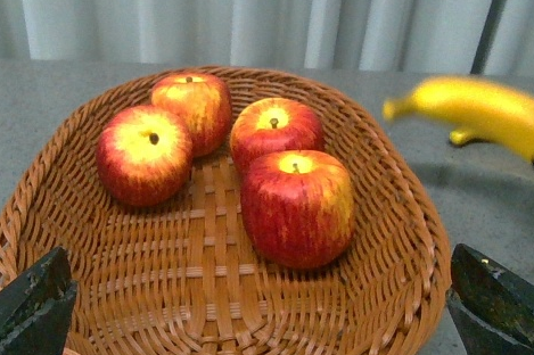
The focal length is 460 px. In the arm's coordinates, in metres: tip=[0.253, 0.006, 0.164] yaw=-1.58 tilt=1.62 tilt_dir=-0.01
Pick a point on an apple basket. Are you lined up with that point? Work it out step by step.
Apple basket: at (192, 329)
Spot straight below the gripper: below the image
Offset right in the image: about -0.016 m
Offset up in the image: about 0.094 m
Image right, in the arm's axes = (cos(yaw), sin(yaw)) = (cos(-1.58), sin(-1.58)) = (-0.009, -1.000)
Image up, in the arm's axes = (-sin(yaw), cos(yaw)) = (1.000, -0.009)
Move = offset right * image right + offset up * image up = -0.016 * (-0.009, -1.000) + 0.094 * (1.000, -0.009) = (0.094, 0.015) m
New position = tip + move = (0.253, 0.006) + (0.094, 0.015) = (0.347, 0.021) m
Length of the move = sqrt(0.094^2 + 0.015^2) = 0.095 m
Lined up (within 0.02 m)? 0.095 >= 0.02, so no
